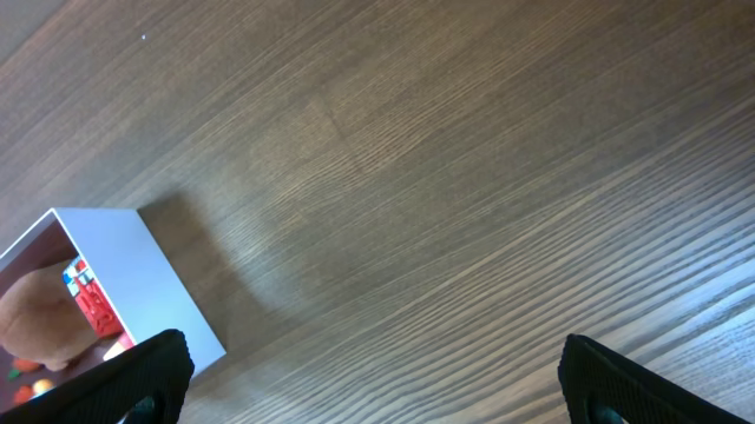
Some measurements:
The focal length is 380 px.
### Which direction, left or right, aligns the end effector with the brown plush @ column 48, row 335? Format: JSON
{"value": "left"}

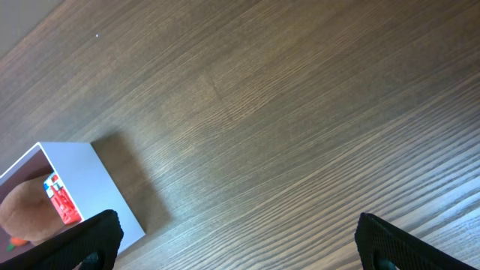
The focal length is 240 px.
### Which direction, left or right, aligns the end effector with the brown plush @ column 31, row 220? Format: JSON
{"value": "left"}

